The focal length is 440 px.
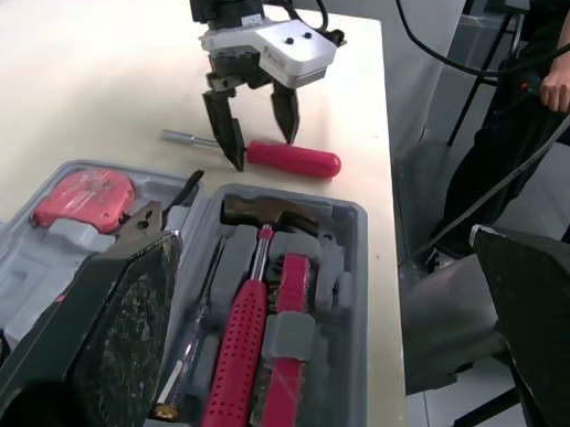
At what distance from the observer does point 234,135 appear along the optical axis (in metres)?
0.362

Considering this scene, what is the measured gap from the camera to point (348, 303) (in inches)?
10.91

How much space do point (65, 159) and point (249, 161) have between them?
157 mm

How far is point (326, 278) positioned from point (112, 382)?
23.2 cm

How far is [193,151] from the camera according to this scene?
0.396m

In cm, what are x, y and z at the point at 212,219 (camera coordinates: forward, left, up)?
(31.3, 5.2, -0.4)

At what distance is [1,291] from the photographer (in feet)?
0.848

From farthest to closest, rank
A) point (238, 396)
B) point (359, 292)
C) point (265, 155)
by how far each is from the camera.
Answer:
1. point (265, 155)
2. point (359, 292)
3. point (238, 396)

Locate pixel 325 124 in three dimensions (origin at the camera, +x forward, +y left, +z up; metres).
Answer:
(0.454, -0.043, 0.094)

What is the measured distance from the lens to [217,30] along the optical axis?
31.8 centimetres

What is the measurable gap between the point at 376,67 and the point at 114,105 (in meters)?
0.331

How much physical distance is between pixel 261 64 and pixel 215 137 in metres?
0.083

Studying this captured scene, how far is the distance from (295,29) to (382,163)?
163 mm

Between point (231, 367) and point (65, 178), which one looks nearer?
point (231, 367)

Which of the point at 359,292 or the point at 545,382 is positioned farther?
the point at 359,292

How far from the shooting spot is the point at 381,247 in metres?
0.330

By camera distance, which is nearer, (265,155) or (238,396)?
(238,396)

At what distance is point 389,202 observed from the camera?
0.372m

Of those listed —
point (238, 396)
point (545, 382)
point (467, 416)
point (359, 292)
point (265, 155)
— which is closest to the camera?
point (545, 382)

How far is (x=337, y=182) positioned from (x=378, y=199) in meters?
0.039

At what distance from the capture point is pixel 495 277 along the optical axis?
0.095m

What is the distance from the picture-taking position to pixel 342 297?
0.280 metres

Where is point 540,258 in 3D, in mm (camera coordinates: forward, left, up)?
(76, -46, -8)
